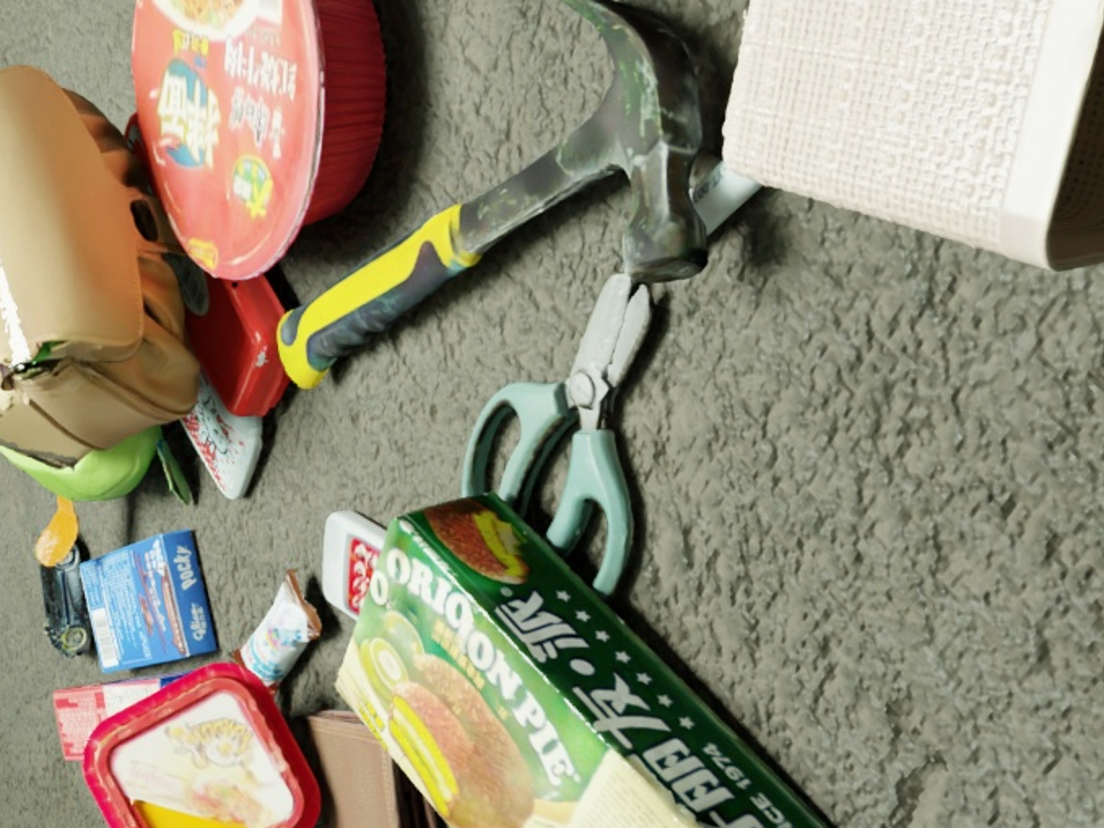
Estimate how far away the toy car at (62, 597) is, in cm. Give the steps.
Edge pixels: (78, 538), (83, 656)
Actual span ≈ 9.3 cm
Span in pixels = √((83 − 78)² + (656 − 538)²) = 118 px
Focal length ≈ 1490 px
Distance = focal length × actual span / span in pixels = 1490 × 9.3 / 118 = 117.4 cm
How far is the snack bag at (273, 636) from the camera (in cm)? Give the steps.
Edge pixels: (296, 573), (239, 662)
Actual span ≈ 6.4 cm
Span in pixels = √((296 − 239)² + (662 − 573)²) = 106 px
Distance = focal length × actual span / span in pixels = 1490 × 6.4 / 106 = 90.0 cm
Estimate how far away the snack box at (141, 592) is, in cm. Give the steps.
Edge pixels: (134, 542), (161, 664)
Actual span ≈ 8.8 cm
Span in pixels = √((161 − 134)² + (664 − 542)²) = 125 px
Distance = focal length × actual span / span in pixels = 1490 × 8.8 / 125 = 104.9 cm
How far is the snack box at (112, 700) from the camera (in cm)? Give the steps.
Edge pixels: (52, 693), (185, 675)
Actual span ≈ 9.5 cm
Span in pixels = √((185 − 52)² + (693 − 675)²) = 134 px
Distance = focal length × actual span / span in pixels = 1490 × 9.5 / 134 = 105.6 cm
